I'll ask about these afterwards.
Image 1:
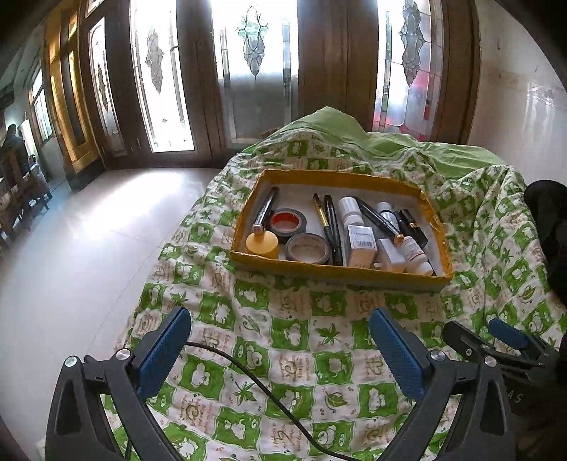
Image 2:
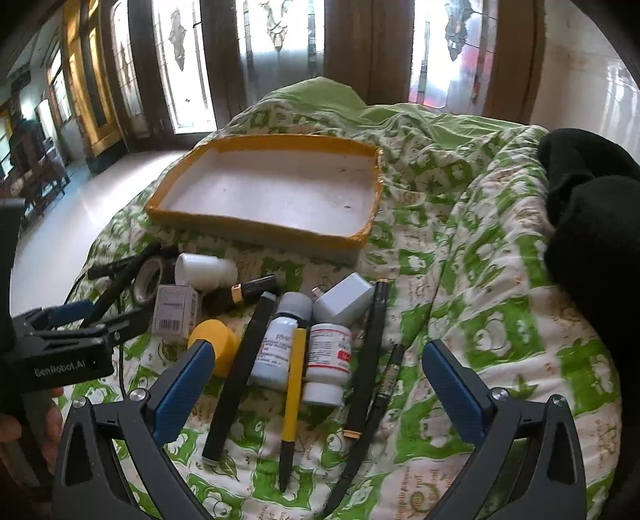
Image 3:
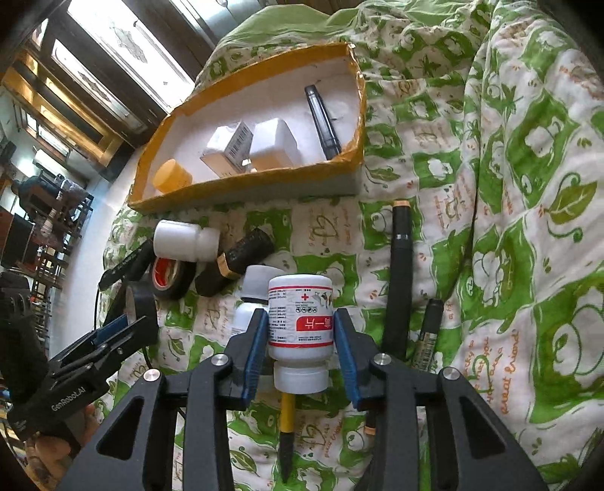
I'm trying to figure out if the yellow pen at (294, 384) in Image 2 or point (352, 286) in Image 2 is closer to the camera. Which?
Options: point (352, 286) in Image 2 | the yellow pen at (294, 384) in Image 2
the yellow pen at (294, 384) in Image 2
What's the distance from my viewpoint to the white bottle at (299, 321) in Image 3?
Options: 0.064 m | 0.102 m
0.102 m
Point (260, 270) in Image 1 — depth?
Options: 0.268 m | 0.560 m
0.268 m
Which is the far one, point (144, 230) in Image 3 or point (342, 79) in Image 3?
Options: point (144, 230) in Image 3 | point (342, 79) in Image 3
point (144, 230) in Image 3
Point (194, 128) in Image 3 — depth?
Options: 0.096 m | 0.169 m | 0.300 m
0.300 m
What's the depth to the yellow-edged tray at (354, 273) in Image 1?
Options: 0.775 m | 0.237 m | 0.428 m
0.237 m
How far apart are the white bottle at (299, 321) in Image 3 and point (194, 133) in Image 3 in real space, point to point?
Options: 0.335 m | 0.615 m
0.335 m
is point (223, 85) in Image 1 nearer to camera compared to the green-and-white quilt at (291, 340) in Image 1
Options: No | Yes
No
